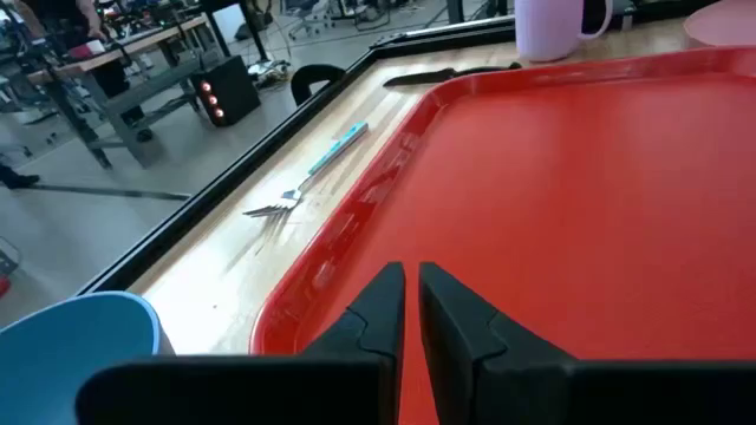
Tell me whether the handle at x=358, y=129 has to head closer to the camera or farther from the camera to reach the tray at x=558, y=178. -> closer
Going by the photo, to move the handle to where the tray at x=558, y=178 is, would you go right or left? -> right
